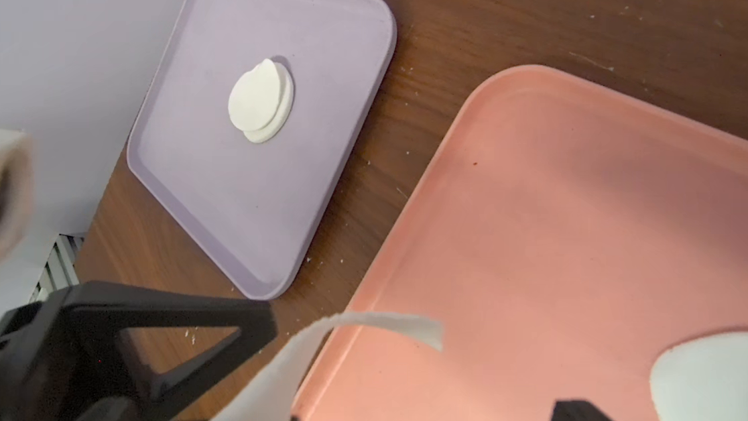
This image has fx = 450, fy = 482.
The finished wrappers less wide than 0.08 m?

Yes.

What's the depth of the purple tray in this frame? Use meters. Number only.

0.406

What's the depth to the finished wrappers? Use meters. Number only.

0.386

